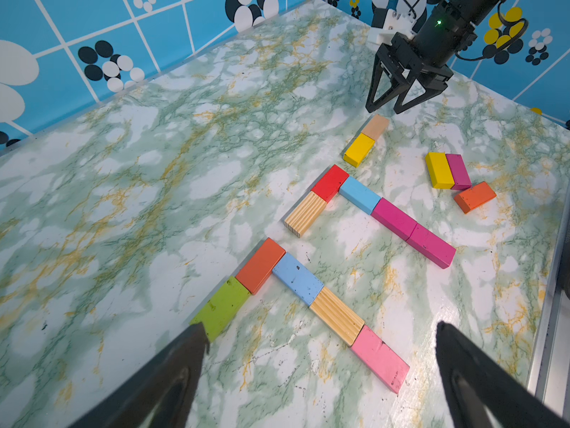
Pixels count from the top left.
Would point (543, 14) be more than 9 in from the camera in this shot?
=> Yes
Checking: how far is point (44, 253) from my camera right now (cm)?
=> 33.3
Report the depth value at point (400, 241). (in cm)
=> 32.6
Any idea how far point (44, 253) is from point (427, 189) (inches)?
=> 20.6
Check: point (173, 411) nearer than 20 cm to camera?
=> Yes
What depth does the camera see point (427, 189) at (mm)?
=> 362
